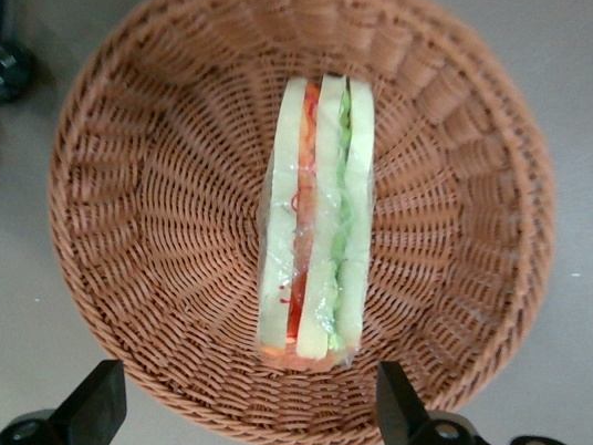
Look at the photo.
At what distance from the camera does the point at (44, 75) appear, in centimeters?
29.8cm
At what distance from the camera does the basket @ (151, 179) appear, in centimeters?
29.3cm
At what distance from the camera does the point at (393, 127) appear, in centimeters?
25.7cm
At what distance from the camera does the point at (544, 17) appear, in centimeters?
24.3cm
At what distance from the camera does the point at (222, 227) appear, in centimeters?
29.2cm
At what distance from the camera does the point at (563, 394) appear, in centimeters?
30.5cm
